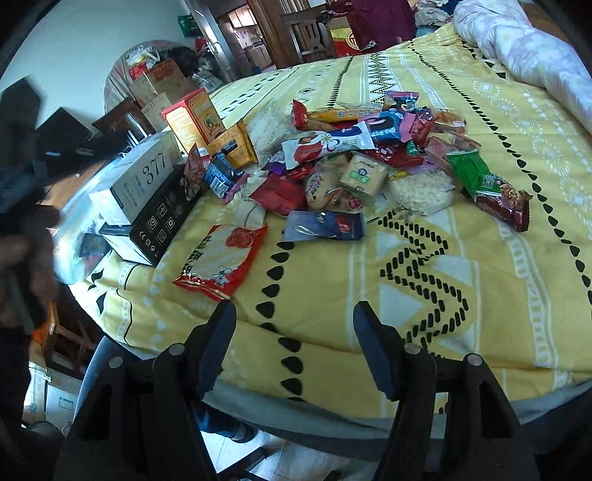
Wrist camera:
<question>Which one is less deep in the scene, the point at (153, 124) or the white box at pixel (148, 174)? Format: JSON</question>
<answer>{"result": "white box at pixel (148, 174)"}</answer>
<question>Tell me the distance between the camera and the yellow patterned bedspread at pixel (480, 295). In inches, please. Format: JSON</question>
<answer>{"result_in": 5.1}</answer>
<question>What's the distance from my viewpoint to the red-edged packet at pixel (222, 259)? In inches, please. Format: JSON</question>
<answer>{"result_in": 8.7}</answer>
<question>How far does the camera sit from the point at (438, 370)? In inches, please. Format: JSON</question>
<answer>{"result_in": 2.5}</answer>
<question>Please report the distance between the lens and the point at (408, 293). In inches, please. Format: JSON</question>
<answer>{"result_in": 6.0}</answer>
<question>Distance between the yellow patterned bedspread at pixel (480, 295) and the point at (408, 293) please
In inches, please. Format: JSON</question>
<answer>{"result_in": 2.5}</answer>
<question>Tell me the distance between the camera and the point at (483, 175). In inches, please. Format: JSON</question>
<answer>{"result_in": 6.3}</answer>
